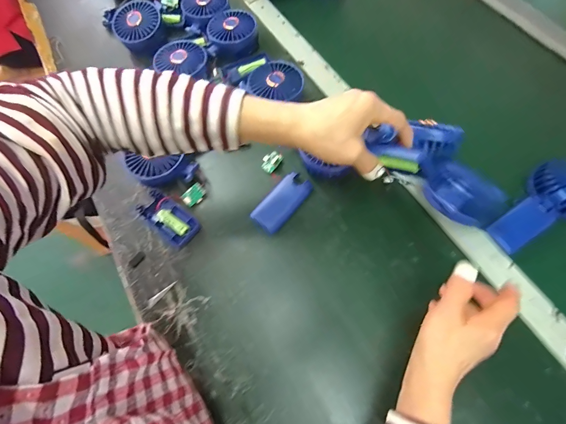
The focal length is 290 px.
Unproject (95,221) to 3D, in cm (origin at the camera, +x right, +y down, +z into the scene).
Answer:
(-56.0, 2.9, 87.0)

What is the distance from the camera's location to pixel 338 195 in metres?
0.413

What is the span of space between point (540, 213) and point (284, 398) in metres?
0.402

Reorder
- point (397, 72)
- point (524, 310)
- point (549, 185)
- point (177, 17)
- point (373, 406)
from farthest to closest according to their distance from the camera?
1. point (397, 72)
2. point (177, 17)
3. point (549, 185)
4. point (524, 310)
5. point (373, 406)

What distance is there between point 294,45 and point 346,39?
765 millimetres

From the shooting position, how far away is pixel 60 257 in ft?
3.667

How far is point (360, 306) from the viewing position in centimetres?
35.9

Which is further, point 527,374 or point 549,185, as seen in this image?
point 549,185

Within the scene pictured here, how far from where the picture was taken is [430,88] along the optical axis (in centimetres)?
119.9

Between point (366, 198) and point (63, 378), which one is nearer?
point (63, 378)

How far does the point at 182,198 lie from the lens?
0.412 meters

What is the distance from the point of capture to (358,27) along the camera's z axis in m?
1.150

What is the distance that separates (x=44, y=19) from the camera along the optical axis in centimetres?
64.4

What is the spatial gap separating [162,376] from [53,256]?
1145 mm

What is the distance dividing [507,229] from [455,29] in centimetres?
104.5

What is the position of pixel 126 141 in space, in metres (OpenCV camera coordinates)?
(-0.146, -0.066, 0.272)

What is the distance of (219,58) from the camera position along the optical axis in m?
0.513

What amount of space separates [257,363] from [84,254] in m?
1.121

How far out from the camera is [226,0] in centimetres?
53.2

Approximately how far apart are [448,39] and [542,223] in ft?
3.390

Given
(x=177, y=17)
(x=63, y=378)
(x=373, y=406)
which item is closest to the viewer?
(x=63, y=378)

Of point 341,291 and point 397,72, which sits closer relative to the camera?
point 341,291

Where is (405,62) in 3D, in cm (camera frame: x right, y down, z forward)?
(50.3, -61.4, 119.5)
